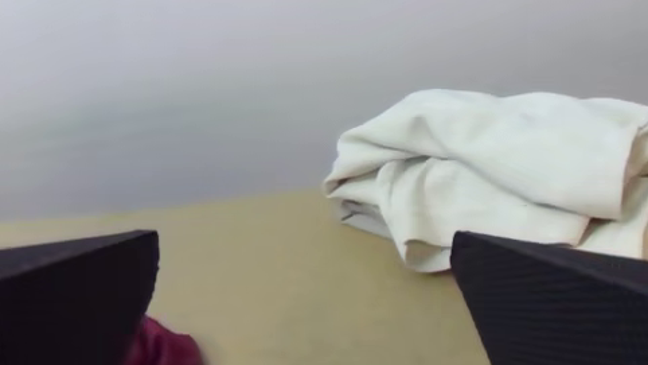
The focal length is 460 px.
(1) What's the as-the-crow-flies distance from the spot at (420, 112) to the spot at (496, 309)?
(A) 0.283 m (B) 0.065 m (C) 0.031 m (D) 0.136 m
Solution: A
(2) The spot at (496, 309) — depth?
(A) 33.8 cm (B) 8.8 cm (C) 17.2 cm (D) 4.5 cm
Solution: B
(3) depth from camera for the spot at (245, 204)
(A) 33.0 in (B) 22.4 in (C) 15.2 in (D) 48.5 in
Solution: B
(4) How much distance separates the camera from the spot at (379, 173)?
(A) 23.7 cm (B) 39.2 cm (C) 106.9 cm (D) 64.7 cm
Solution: B
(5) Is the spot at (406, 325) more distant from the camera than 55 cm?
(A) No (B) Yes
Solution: A
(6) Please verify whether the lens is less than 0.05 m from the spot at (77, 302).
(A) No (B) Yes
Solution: A
